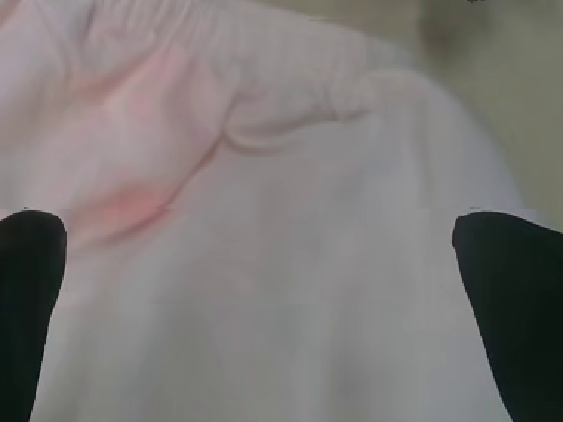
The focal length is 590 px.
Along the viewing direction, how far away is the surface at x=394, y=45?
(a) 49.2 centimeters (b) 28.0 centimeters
b
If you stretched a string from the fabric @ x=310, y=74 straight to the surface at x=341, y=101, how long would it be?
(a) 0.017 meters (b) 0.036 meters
a
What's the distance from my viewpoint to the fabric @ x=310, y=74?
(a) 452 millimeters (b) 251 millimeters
b
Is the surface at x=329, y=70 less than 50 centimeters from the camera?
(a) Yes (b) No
a
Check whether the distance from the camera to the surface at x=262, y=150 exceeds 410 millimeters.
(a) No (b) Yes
a
